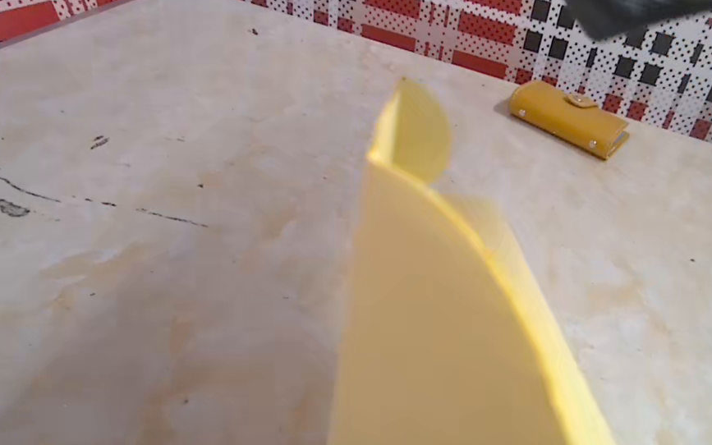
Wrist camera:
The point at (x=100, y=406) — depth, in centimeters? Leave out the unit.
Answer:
26.0
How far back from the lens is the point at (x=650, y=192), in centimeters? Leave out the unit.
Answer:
43.4
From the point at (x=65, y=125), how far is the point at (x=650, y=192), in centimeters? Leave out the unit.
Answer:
44.2
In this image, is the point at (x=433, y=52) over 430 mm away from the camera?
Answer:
Yes
